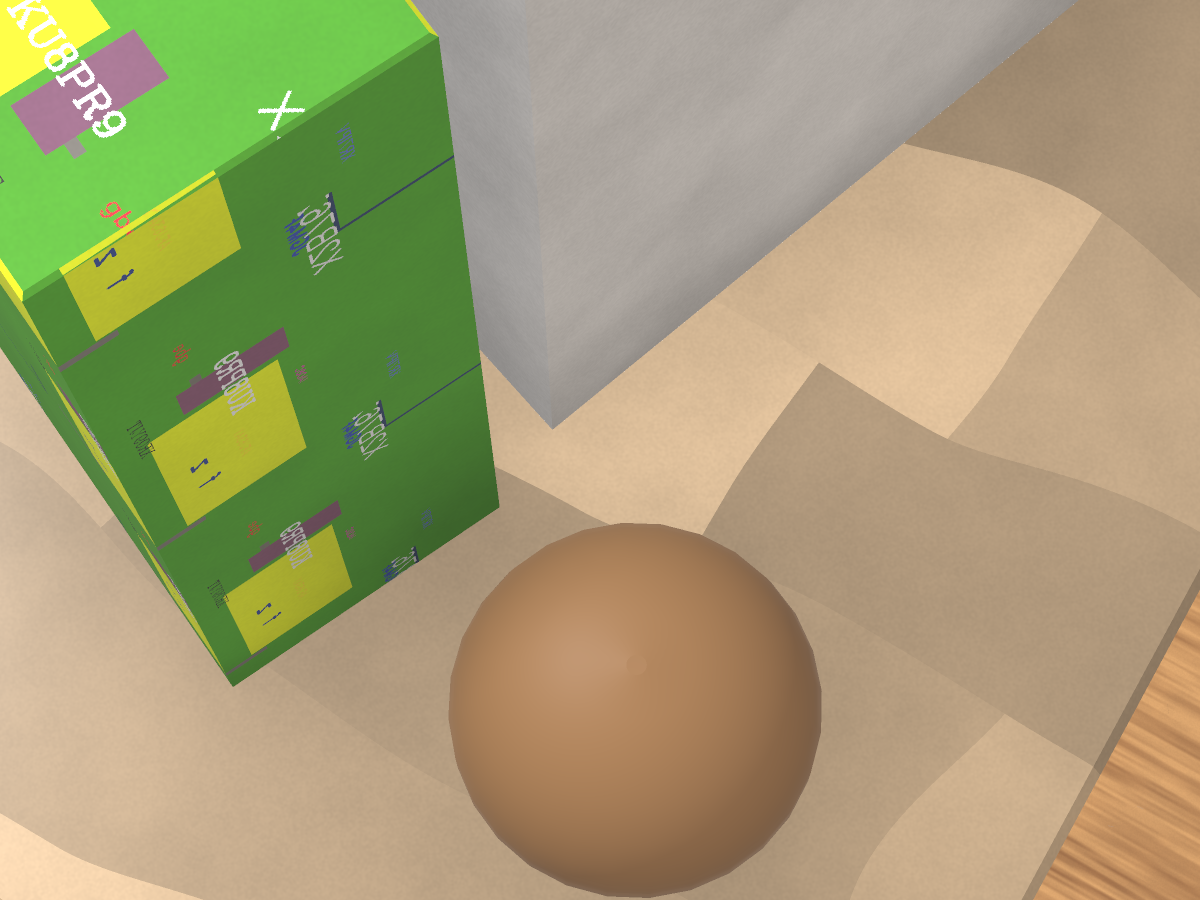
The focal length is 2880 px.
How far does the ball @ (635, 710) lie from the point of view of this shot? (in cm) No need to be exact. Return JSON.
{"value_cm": 48}
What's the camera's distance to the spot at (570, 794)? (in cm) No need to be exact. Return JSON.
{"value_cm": 49}
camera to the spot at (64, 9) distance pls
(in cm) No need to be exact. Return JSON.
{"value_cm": 37}
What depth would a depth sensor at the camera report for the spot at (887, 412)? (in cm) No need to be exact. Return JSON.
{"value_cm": 57}
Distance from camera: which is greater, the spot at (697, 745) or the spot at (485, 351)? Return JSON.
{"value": "spot at (485, 351)"}
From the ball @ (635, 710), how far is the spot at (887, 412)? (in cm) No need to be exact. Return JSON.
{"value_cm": 11}
